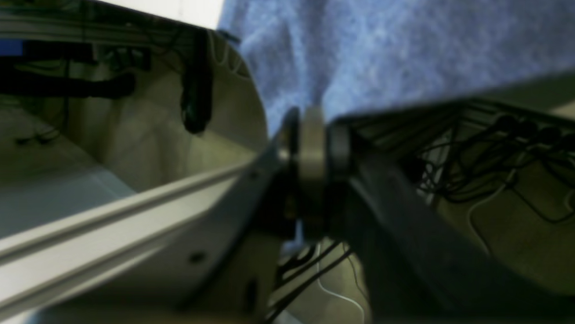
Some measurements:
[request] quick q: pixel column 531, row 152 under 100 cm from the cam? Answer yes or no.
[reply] Yes
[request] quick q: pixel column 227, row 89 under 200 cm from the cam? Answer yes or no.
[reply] Yes
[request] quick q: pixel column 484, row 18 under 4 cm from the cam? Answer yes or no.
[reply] No
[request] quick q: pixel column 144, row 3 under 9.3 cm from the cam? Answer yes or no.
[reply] No
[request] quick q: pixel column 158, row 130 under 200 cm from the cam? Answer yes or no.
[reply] Yes
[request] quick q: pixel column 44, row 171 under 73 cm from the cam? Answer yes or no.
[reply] No
